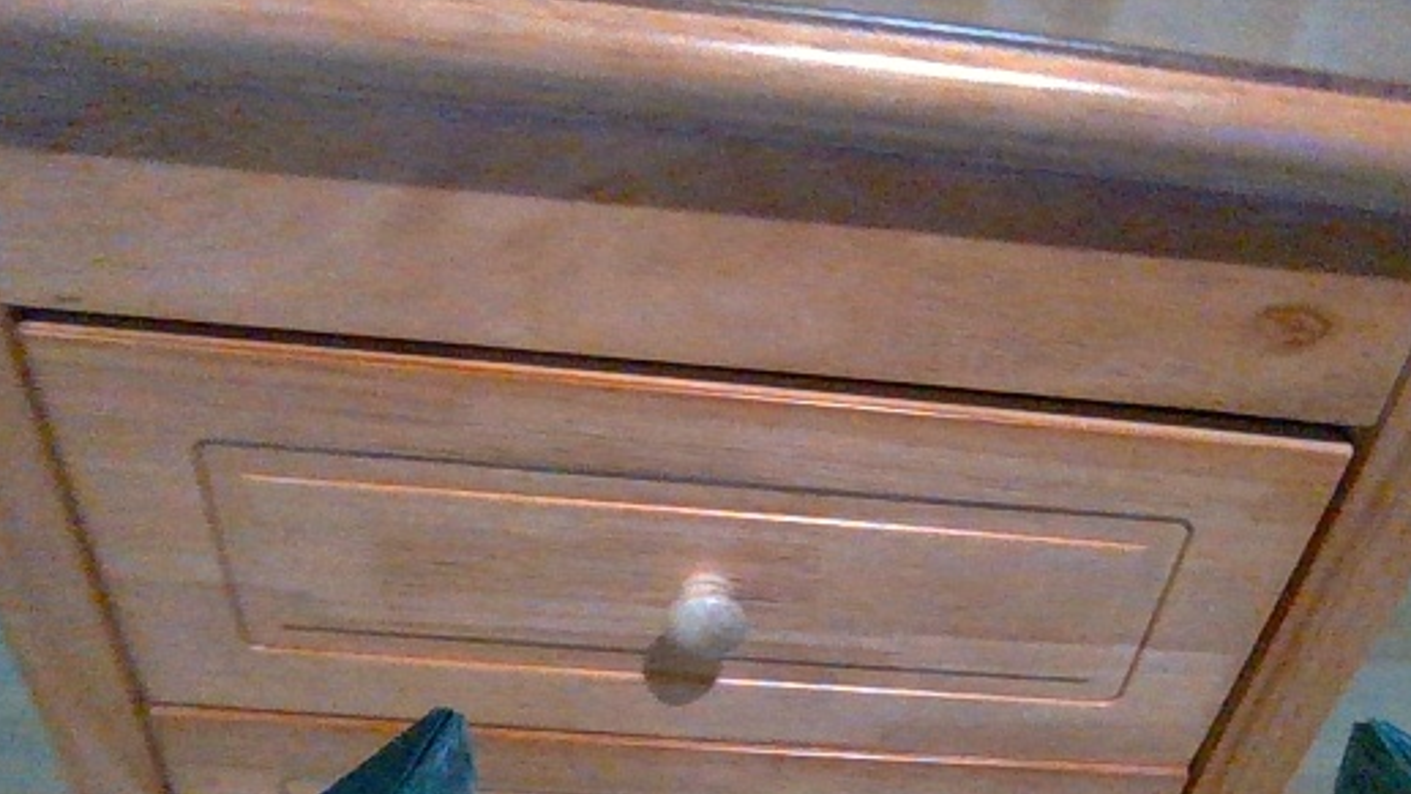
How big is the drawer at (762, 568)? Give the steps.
Physical span: about 35.7 cm
Edges: (84, 511), (1264, 611)
Apparent span = sqrt((1264 - 84)^2 + (611 - 511)^2) = 1184 px
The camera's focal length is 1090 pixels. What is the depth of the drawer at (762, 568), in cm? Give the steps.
Depth = focal length * physical span / apparent span = 1090 * 35.7 / 1184 = 32.9 cm
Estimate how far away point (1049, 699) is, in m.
0.374
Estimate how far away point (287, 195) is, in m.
0.253
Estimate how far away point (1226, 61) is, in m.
0.243
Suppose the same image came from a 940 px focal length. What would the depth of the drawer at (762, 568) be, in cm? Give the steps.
Depth = focal length * physical span / apparent span = 940 * 35.7 / 1184 = 28.3 cm
